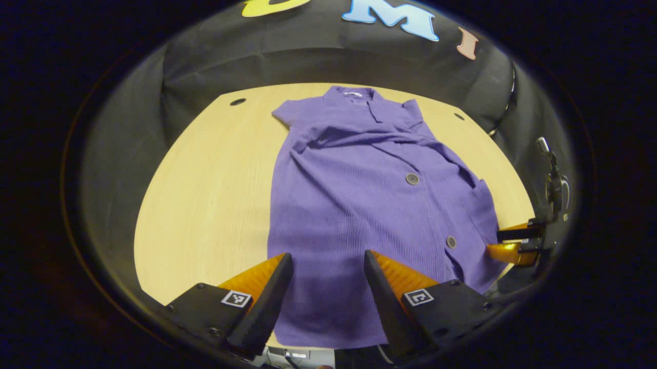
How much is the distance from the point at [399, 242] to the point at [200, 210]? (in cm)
29.3
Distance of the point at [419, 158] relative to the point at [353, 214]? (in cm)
19.2
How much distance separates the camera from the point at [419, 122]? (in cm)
32.2
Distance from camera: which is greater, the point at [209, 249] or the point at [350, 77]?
point at [350, 77]
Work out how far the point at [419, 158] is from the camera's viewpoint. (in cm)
27.5
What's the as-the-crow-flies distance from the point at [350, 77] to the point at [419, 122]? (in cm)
39.3
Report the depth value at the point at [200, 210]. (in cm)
20.0
